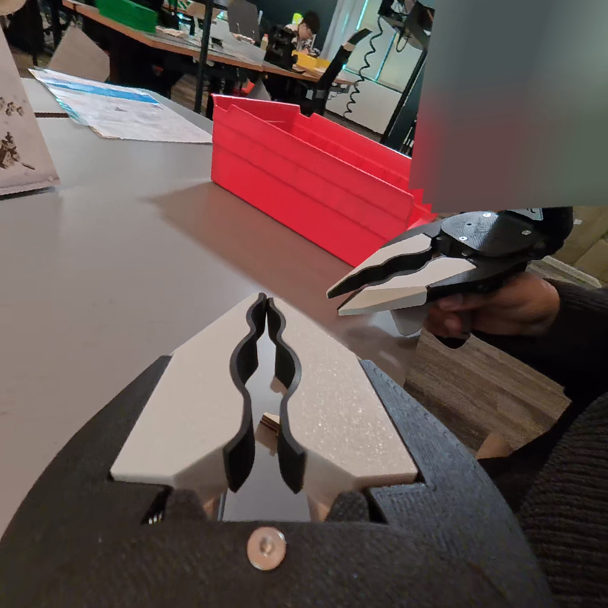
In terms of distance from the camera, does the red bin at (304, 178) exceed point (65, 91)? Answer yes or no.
No
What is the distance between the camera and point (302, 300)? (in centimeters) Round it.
32 cm
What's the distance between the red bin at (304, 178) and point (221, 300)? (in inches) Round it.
8 in
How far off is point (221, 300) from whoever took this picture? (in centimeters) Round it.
28 cm
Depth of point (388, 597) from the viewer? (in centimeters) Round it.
4 cm
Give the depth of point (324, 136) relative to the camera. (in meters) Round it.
0.57 m
